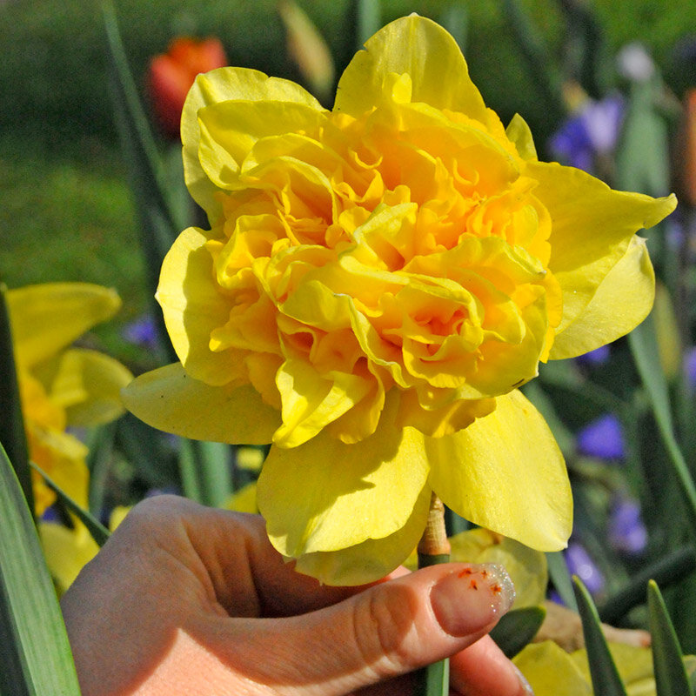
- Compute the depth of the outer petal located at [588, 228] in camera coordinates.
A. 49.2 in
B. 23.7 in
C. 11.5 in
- C.
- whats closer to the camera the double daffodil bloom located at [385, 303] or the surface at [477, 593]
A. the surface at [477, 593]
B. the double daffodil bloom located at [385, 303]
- B.
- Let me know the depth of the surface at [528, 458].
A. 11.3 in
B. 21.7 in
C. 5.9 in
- A.
